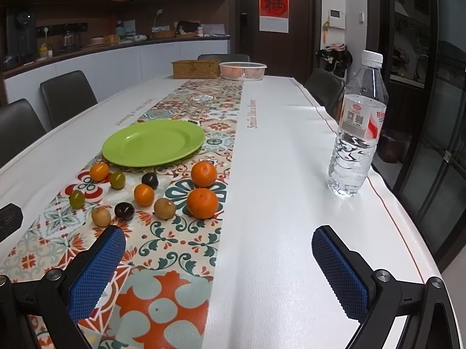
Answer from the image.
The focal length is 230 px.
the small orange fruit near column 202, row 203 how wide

My estimate is 4.0 cm.

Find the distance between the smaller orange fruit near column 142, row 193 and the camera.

The depth is 29.8 cm.

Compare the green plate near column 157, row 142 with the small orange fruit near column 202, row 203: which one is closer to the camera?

The small orange fruit is closer.

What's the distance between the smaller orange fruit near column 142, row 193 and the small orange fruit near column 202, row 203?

My estimate is 8.7 cm.

